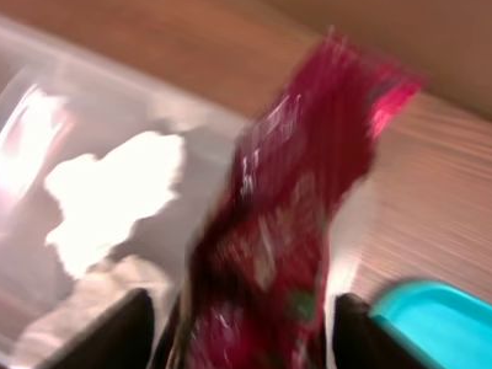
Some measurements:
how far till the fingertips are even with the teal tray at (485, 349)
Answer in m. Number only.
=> 0.144
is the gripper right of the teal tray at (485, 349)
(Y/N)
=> N
